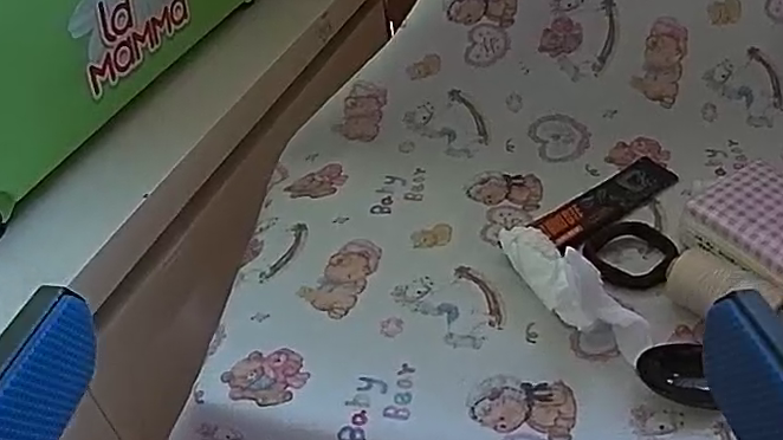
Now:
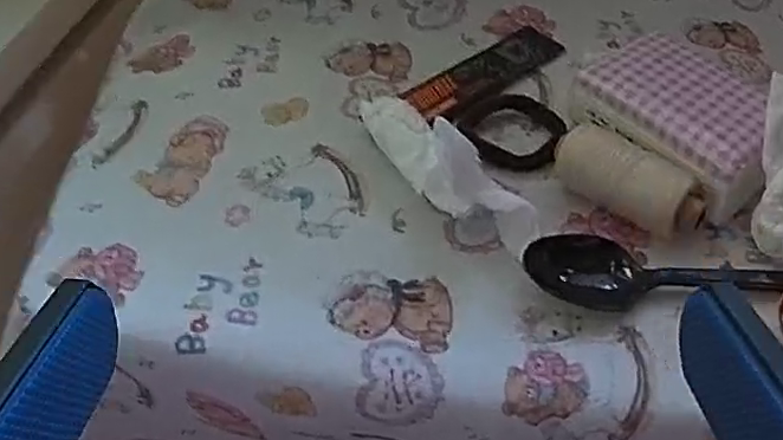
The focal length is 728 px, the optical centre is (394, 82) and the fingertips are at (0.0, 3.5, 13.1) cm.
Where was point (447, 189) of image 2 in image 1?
[575, 307]
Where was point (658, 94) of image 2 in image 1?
[755, 220]
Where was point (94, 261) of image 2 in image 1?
[264, 363]
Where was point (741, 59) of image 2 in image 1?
out of view
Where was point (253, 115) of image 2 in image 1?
[404, 239]
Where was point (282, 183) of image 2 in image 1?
[430, 300]
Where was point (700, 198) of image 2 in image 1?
out of view
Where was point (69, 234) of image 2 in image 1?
[240, 340]
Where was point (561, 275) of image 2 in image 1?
[668, 378]
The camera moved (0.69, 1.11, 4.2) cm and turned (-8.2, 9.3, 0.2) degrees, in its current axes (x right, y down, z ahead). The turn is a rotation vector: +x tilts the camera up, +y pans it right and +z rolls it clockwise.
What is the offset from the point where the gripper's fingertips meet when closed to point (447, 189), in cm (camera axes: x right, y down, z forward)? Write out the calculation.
Match in image 1: (575, 307)
Lens distortion: too large to triangulate
Depth ~ 22.8 cm
Right of the camera = (x - centre x) * depth / focal length = (447 - 394) * 22.8 / 728 = 1.7 cm
Down from the camera = (y - centre y) * depth / focal length = (189 - 82) * 22.8 / 728 = 3.4 cm
From the fingertips = (right, down, depth) - fingertips = (1.7, 3.4, 22.8) - (0.0, 3.5, 13.1) = (1.7, -0.1, 9.7) cm
If I closed now, would that point be between the fingertips? no
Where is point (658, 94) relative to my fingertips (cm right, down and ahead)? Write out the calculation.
Match in image 1: (755, 220)
Lens distortion: too large to triangulate
Depth ~ 24.3 cm
Right of the camera ~ 9.2 cm
Down from the camera ~ 0.4 cm
From the fingertips = (right, down, depth) - fingertips = (9.2, 0.4, 24.3) - (0.0, 3.5, 13.1) = (9.2, -3.1, 11.2) cm
If I closed now, would that point be between the fingertips? no
